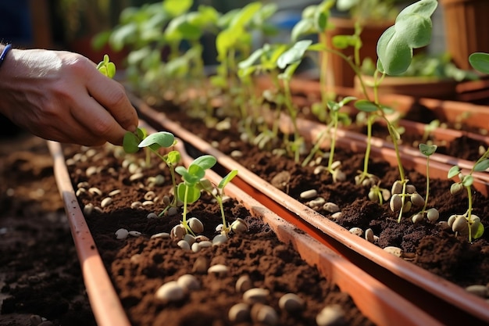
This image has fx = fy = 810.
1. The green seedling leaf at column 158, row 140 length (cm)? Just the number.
2.3
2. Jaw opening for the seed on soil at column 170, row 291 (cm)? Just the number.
1.0
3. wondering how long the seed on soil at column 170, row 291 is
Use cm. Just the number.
1.5
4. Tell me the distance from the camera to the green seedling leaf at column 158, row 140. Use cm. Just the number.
50.4
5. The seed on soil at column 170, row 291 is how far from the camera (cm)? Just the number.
41.4
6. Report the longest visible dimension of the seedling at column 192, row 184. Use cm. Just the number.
4.4
